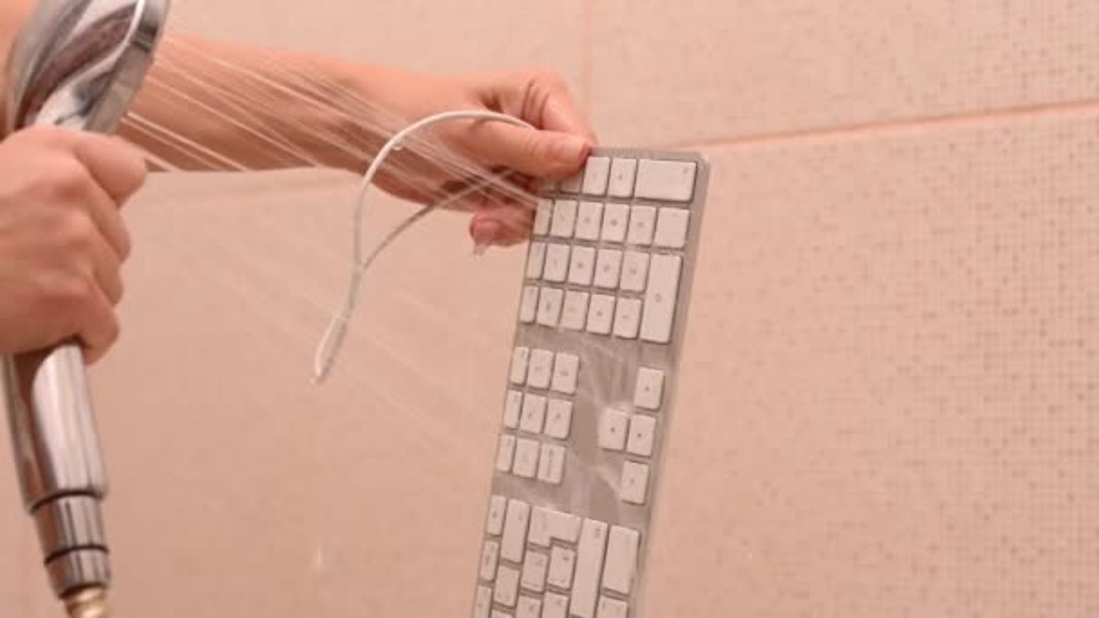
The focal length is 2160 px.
> I'd like to know which is nearer the camera: the white keyboard cable or the white key near [662, 299]. Reply in plain English.
It's the white key.
> I need the actual distance from the white key near [662, 299] to the white keyboard cable near [356, 259], not the on-screen one. Reply in plain English.
roughly 19.3 cm
> Roughly how long would you say the white key near [662, 299] is? Reply in plain English.
Looks like 3.4 cm.
